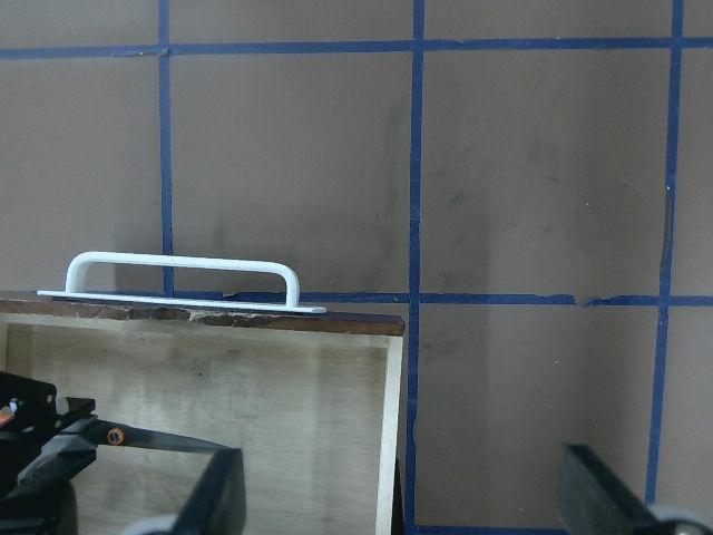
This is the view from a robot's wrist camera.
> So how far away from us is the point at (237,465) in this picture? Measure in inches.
Around 5.4 in
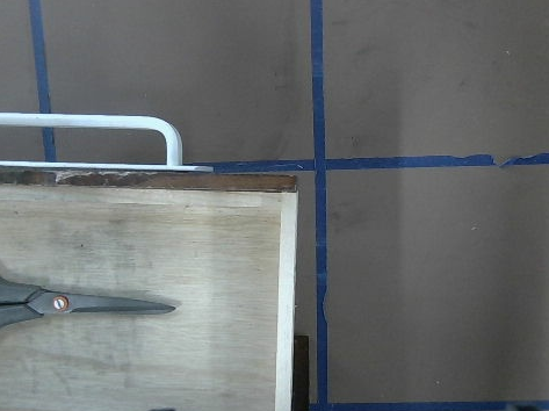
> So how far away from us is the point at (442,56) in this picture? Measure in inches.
Around 18.0 in
